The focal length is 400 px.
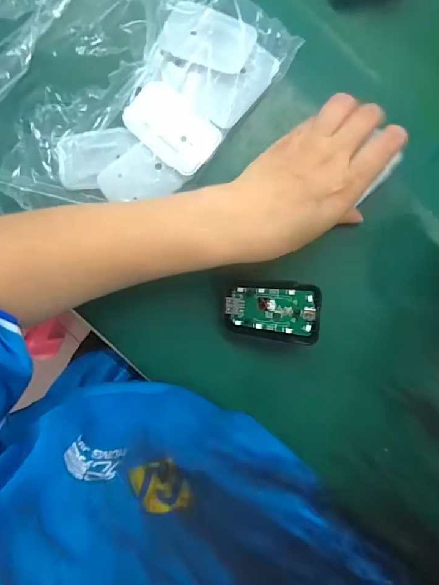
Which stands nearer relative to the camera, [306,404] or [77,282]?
[77,282]

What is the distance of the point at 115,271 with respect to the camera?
0.829 ft

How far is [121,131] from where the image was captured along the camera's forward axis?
0.30 metres

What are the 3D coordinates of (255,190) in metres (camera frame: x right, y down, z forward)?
(0.023, -0.064, 0.248)

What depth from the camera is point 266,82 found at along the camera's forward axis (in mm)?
298

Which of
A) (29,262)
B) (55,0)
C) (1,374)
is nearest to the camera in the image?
(1,374)

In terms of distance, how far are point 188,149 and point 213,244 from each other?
0.09 meters

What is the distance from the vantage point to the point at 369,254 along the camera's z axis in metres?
0.33

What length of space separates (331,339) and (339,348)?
0.01m

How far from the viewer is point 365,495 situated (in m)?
0.33

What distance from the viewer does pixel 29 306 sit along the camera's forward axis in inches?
9.45

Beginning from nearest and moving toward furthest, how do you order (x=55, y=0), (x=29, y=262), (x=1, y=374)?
1. (x=1, y=374)
2. (x=29, y=262)
3. (x=55, y=0)

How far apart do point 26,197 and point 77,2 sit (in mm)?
155

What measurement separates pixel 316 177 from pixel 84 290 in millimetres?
162

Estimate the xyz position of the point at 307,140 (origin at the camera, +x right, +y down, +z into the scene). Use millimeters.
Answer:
(57, -99, 257)

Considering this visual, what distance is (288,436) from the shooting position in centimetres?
33.7

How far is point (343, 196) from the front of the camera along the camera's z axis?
25.0 centimetres

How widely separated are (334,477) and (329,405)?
5.5 cm

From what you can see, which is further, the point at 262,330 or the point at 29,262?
the point at 262,330

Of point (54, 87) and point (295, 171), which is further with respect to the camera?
point (54, 87)

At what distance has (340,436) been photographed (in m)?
0.34

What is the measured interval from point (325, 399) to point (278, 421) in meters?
0.04

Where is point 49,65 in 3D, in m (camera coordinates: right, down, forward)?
(-0.130, -0.174, 0.290)
